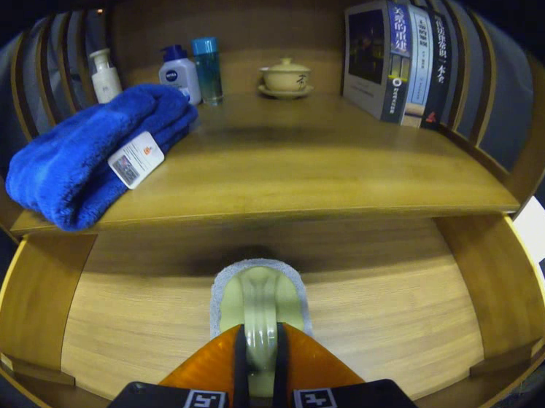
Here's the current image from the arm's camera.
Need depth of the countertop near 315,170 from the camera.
18.4 cm.
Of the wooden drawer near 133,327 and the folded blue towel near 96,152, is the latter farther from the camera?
Nope.
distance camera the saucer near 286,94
35.1 cm.
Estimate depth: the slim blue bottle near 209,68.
31.8 cm.
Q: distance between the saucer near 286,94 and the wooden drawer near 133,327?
42.3 cm.
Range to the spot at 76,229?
12.3 cm.
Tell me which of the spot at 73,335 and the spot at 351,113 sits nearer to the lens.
The spot at 73,335.
